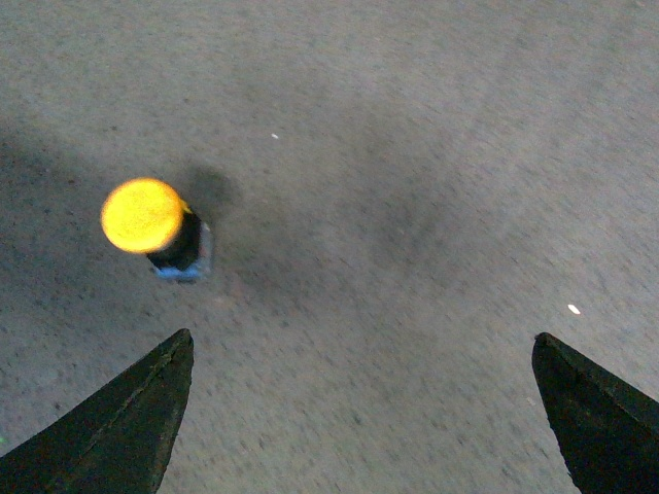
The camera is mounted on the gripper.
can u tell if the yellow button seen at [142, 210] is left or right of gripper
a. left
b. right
a
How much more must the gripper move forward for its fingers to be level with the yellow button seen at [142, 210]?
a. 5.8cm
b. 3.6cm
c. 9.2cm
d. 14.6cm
c
